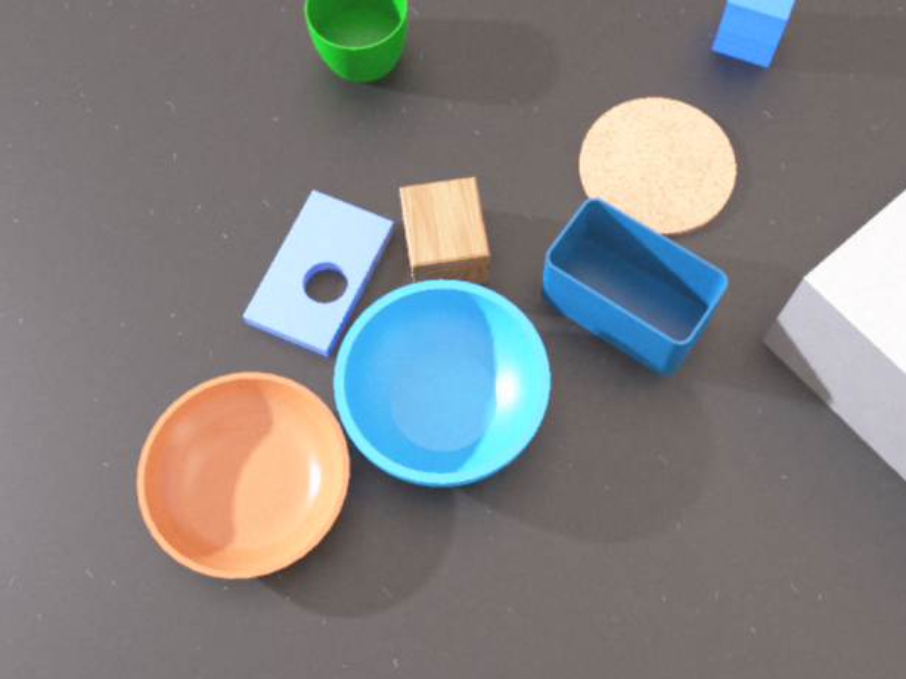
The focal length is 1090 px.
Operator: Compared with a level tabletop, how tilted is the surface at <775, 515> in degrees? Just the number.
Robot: 0
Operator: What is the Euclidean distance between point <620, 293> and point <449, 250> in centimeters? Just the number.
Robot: 9.6
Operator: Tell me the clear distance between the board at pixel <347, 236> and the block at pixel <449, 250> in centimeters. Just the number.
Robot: 0.6
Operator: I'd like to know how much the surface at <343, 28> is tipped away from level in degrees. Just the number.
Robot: 0
